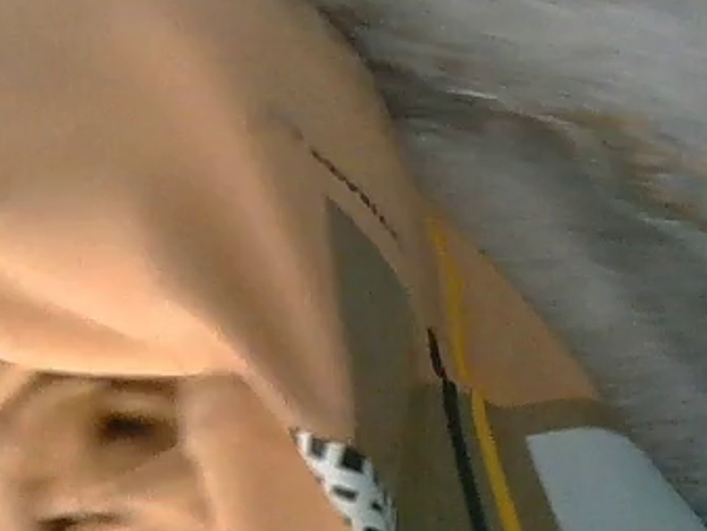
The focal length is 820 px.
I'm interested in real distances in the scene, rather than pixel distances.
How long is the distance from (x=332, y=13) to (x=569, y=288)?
0.291 feet

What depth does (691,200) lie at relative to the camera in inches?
6.12

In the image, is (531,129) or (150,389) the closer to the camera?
(531,129)

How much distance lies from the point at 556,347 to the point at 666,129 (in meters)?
0.05

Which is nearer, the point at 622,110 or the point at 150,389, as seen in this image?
the point at 622,110

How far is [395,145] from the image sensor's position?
0.19m

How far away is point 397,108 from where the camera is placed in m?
0.20

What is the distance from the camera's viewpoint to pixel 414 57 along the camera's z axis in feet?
0.62

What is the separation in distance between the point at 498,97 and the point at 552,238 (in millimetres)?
33

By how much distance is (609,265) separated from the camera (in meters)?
0.17

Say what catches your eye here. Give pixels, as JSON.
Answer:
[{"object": "t-shirt", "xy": [66, 171]}]

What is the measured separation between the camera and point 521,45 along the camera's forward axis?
17.2 cm

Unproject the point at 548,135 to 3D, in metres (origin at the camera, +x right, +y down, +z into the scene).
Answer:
(0.041, -0.027, 0.172)

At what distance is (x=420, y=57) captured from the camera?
0.619 ft

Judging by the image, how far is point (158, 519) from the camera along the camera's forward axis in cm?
21.6

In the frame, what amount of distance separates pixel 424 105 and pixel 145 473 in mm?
120

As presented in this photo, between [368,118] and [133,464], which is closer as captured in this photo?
[368,118]

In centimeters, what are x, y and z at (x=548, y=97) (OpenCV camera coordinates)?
(4.1, -3.5, 17.0)
